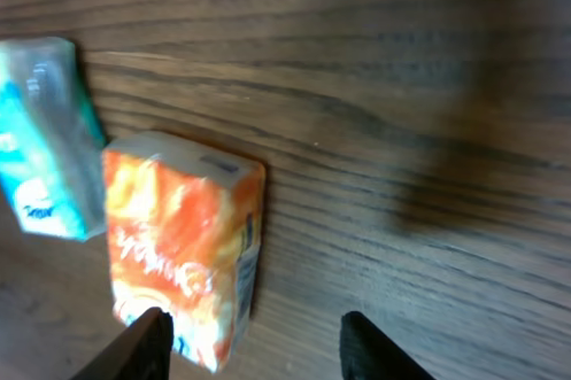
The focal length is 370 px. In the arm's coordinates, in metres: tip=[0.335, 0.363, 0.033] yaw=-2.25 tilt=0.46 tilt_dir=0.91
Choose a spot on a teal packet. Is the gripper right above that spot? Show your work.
Teal packet: at (16, 84)
Spot straight below the gripper: (316, 251)
Offset right in the image ≈ -0.098 m
Offset up in the image ≈ 0.052 m
Image right, in the arm's axes = (cos(yaw), sin(yaw)) = (cos(-2.25), sin(-2.25)) = (-0.628, -0.778)
Image up, in the arm's axes = (-sin(yaw), cos(yaw)) = (0.778, -0.628)
Move = offset right * image right + offset up * image up = -0.098 * (-0.628, -0.778) + 0.052 * (0.778, -0.628) = (0.102, 0.044) m
Target = tip + move = (0.335, 0.363) + (0.102, 0.044) = (0.437, 0.407) m
Length of the move = sqrt(0.102^2 + 0.044^2) = 0.111 m
Lined up (within 0.02 m)? 0.111 >= 0.02, so no
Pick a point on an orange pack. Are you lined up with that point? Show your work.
Orange pack: at (184, 187)
Spot straight below the gripper: (316, 251)
Offset right in the image ≈ -0.033 m
Offset up in the image ≈ 0.027 m
Image right, in the arm's axes = (cos(yaw), sin(yaw)) = (cos(-2.25), sin(-2.25)) = (-0.628, -0.778)
Image up, in the arm's axes = (-sin(yaw), cos(yaw)) = (0.778, -0.628)
Move = offset right * image right + offset up * image up = -0.033 * (-0.628, -0.778) + 0.027 * (0.778, -0.628) = (0.042, 0.009) m
Target = tip + move = (0.335, 0.363) + (0.042, 0.009) = (0.377, 0.372) m
Length of the move = sqrt(0.042^2 + 0.009^2) = 0.043 m
Lined up (within 0.02 m)? 0.043 >= 0.02, so no
